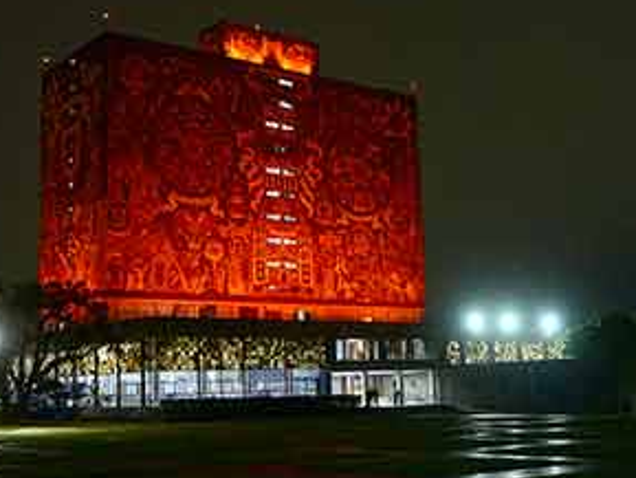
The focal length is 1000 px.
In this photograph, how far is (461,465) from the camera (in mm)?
25333

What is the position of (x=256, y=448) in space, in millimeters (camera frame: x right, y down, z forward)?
(-2167, 7391, 35254)

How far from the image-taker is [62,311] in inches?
3095

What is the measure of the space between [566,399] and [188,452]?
156 feet

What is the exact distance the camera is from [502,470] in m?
23.7

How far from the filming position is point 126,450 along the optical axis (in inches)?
1395

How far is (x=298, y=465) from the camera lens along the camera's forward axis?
89.0 ft

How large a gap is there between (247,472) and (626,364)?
5573 cm

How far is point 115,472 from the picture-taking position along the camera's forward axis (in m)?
25.8

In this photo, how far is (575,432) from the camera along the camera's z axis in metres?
41.3

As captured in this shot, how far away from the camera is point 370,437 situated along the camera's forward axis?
42.1 meters

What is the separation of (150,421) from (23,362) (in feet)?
40.5

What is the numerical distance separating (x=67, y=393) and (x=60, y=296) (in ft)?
25.2

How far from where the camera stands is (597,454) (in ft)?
93.1

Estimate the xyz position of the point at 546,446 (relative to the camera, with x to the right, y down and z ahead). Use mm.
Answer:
(7516, 6794, 32481)

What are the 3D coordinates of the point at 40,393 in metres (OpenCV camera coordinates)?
(-20.44, 11.38, 74.07)

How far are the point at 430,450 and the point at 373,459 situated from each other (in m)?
3.75
